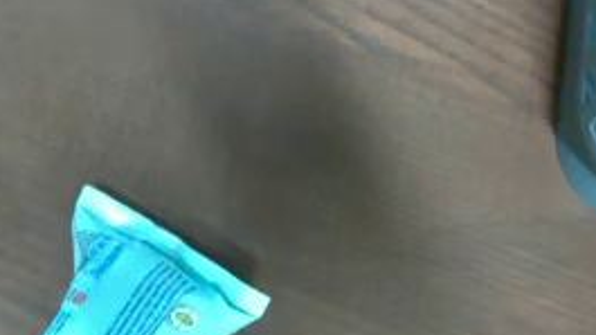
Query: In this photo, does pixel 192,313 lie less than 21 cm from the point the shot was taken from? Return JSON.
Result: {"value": false}
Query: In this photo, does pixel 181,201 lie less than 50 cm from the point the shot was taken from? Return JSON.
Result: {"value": true}
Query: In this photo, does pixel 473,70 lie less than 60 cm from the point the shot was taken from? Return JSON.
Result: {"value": true}
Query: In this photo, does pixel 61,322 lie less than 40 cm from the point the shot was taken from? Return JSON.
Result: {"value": true}
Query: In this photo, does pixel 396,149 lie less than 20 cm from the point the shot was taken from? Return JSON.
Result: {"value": false}
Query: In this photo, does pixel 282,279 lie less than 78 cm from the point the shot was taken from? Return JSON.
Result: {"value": true}
